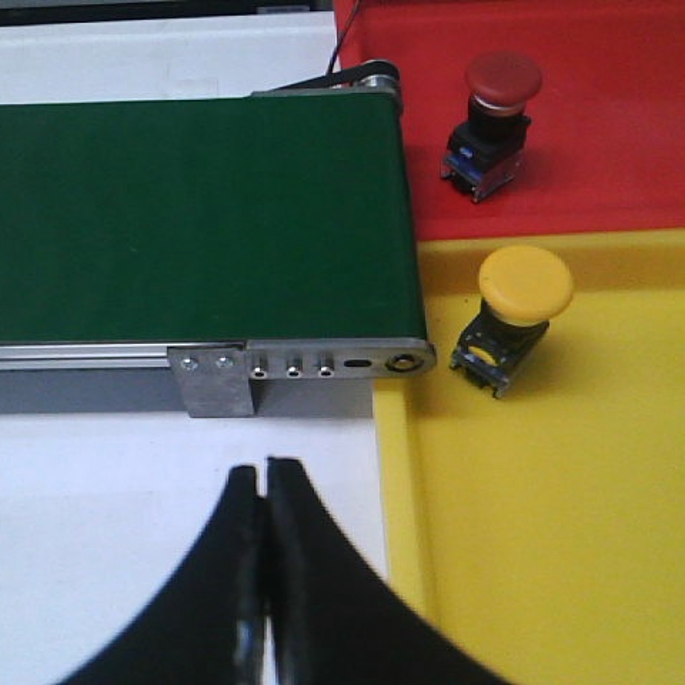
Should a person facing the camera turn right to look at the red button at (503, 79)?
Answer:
no
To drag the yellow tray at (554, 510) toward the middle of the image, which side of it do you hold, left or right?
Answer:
left
